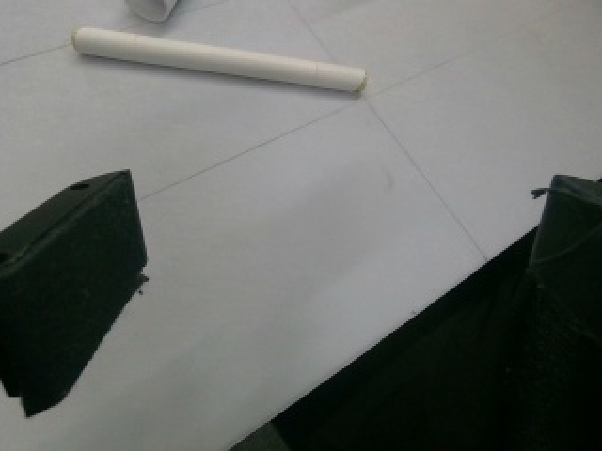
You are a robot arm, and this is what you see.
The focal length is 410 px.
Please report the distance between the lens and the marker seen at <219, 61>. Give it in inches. 8.1 inches
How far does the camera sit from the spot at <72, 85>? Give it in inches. 7.7 inches
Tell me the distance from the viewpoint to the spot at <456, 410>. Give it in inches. 9.0 inches
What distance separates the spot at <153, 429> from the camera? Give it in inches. 5.8 inches
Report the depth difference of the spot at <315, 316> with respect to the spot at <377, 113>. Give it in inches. -1.9 inches
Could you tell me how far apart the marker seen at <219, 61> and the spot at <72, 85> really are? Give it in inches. 2.8 inches
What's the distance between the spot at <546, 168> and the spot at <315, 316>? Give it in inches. 6.4 inches
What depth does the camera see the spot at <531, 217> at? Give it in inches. 8.4 inches
